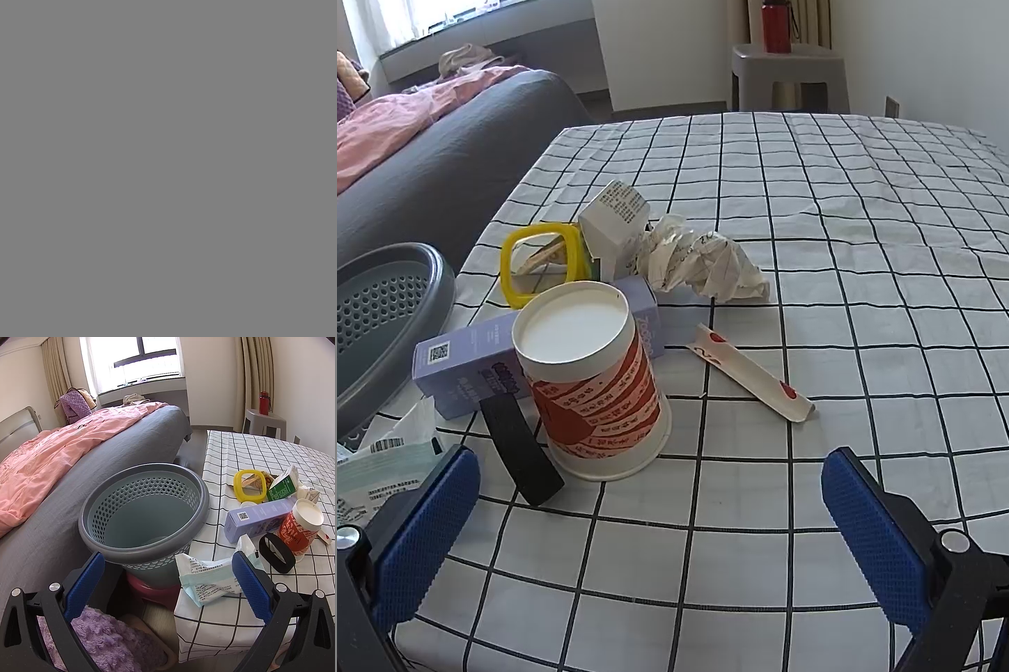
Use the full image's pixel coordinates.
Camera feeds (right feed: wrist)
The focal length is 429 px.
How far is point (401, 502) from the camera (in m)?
0.078
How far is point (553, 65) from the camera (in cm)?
207.7
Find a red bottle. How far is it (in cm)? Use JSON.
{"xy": [777, 21], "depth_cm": 86.7}
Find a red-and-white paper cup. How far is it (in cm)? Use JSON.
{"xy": [592, 380], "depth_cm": 17.1}
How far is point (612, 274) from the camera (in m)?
0.249
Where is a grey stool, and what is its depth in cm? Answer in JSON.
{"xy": [791, 73], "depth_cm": 89.3}
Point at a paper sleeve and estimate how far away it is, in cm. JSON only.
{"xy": [753, 376], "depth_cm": 23.4}
